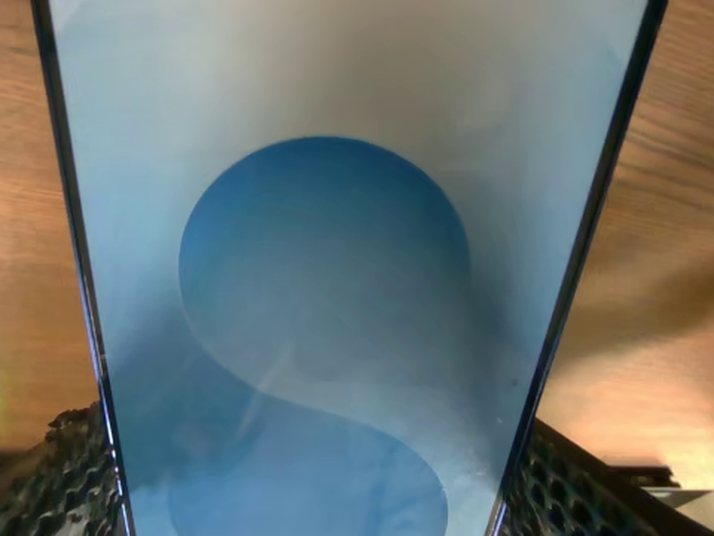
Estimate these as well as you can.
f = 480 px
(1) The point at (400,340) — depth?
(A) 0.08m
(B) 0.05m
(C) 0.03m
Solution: (A) 0.08m
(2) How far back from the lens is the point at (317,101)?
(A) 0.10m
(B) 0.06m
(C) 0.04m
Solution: (B) 0.06m
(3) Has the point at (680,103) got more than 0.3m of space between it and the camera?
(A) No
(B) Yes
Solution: (A) No
